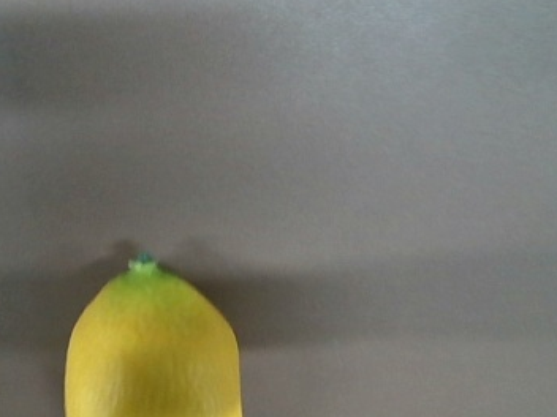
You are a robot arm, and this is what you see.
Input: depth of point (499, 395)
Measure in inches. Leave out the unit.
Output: 9.2
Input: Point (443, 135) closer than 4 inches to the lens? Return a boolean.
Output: false
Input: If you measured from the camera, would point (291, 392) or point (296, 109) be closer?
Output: point (296, 109)
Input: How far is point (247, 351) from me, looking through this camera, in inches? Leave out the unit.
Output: 8.7
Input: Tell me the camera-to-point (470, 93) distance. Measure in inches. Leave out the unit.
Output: 7.9
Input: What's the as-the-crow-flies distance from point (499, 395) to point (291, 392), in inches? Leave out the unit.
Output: 3.0
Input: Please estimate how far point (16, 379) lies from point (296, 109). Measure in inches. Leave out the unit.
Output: 5.5
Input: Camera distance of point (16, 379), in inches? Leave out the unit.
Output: 8.5
